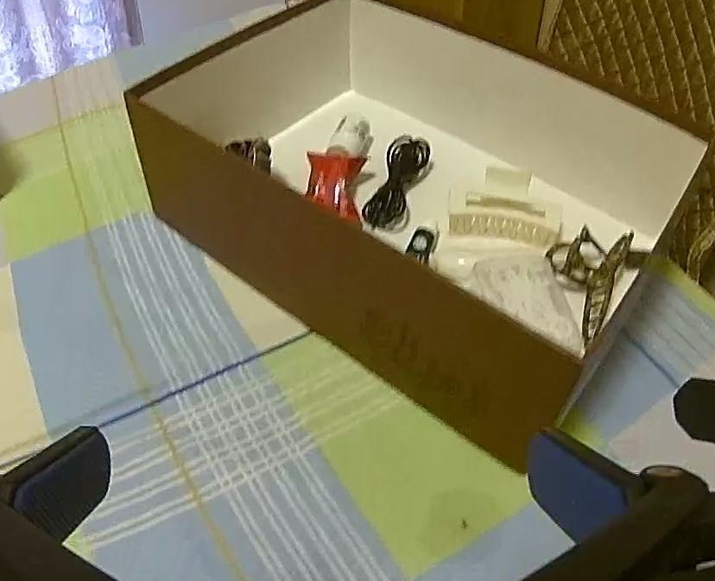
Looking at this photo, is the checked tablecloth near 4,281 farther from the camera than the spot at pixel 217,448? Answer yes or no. Yes.
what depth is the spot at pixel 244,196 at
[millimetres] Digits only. 374
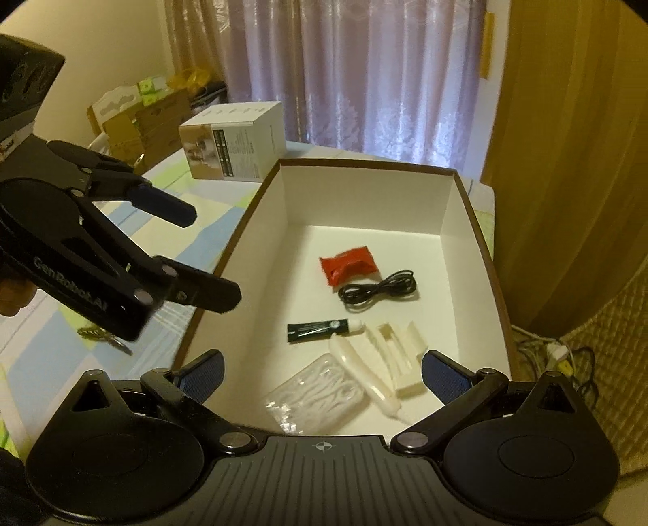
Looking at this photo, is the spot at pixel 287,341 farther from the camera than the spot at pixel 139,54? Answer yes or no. No.
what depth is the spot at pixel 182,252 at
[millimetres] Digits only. 448
